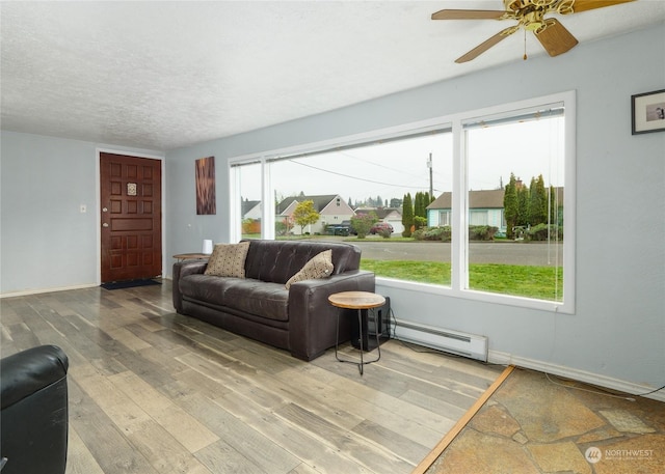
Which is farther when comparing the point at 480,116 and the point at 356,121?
the point at 356,121

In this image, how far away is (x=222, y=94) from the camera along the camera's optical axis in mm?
3465

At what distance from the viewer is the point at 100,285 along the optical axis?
5.77 m

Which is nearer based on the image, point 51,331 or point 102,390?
point 102,390

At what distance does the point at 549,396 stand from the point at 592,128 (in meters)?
1.86

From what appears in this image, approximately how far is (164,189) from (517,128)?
594 cm

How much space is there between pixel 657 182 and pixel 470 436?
1982 millimetres

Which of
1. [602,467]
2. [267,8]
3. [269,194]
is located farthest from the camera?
[269,194]

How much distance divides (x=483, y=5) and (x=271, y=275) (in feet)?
9.90

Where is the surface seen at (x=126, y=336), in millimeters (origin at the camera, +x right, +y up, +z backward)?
(-2003, -969, -3379)

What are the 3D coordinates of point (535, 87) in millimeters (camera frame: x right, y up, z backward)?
(1551, 1142, -2656)

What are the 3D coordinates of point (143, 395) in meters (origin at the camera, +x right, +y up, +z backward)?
(-1.23, -1.04, -2.27)

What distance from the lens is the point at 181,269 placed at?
13.5 feet

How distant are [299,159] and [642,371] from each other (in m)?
3.82

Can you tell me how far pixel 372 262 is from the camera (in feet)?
12.6

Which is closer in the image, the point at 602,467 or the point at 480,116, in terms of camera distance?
the point at 602,467

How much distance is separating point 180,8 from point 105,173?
4774 mm

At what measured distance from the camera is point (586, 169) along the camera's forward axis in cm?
246

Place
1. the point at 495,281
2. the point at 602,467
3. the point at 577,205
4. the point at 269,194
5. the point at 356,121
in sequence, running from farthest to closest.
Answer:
the point at 269,194, the point at 356,121, the point at 495,281, the point at 577,205, the point at 602,467

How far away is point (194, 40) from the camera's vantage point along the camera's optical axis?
241 centimetres

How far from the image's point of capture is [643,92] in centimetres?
225

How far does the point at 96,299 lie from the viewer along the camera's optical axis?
4.88m

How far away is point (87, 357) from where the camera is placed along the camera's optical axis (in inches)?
113
